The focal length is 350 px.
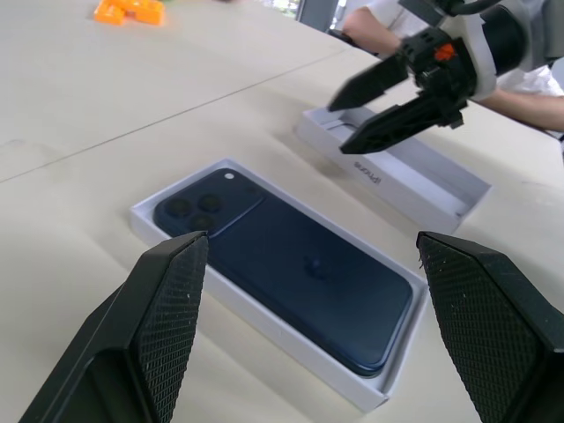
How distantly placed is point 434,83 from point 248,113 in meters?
0.185

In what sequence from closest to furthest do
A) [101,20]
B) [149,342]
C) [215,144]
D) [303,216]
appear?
[149,342], [303,216], [215,144], [101,20]

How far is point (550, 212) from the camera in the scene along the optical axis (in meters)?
0.367

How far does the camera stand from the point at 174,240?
9.2 cm

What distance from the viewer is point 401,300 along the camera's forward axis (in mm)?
205

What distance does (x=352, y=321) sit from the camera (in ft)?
0.608

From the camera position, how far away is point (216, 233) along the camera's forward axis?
0.679 feet

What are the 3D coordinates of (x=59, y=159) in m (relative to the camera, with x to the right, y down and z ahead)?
(-0.158, -0.038, 0.241)

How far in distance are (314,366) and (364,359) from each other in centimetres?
2.5

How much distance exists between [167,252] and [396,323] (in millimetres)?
150

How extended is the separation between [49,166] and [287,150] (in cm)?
18.9

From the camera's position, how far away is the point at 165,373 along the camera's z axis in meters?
0.069

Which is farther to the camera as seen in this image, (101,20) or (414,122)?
(101,20)

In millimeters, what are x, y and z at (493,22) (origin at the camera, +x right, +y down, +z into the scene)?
(139, -127, 227)

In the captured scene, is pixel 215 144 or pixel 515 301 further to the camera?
pixel 215 144

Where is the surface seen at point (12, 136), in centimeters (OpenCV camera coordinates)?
(-19.5, -5.6, 24.5)

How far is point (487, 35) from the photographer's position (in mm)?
228

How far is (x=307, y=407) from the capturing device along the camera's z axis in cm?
16.3

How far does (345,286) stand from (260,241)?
0.057 m

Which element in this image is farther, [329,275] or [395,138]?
[395,138]

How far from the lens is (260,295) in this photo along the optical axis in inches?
7.27

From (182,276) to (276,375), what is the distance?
0.112 metres

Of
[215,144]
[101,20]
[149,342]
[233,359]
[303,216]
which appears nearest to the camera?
[149,342]
